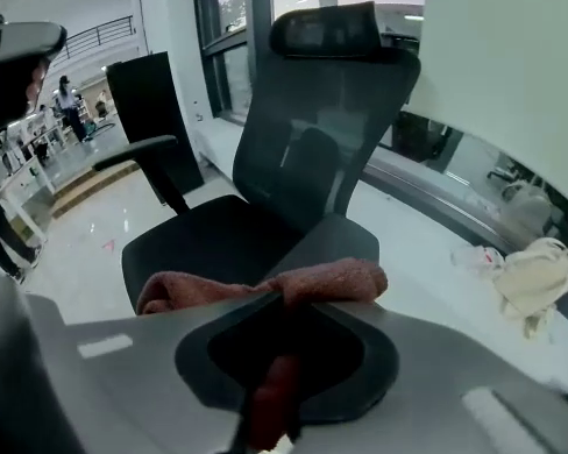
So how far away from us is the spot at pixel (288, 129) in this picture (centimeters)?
47.0 centimeters

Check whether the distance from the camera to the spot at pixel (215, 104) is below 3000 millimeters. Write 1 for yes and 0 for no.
1

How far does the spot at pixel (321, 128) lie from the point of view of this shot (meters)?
0.407 meters

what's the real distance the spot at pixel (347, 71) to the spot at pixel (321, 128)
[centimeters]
16.4 centimeters

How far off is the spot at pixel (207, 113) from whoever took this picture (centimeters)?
152.9 centimeters

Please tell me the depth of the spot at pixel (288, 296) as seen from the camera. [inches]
4.0 inches

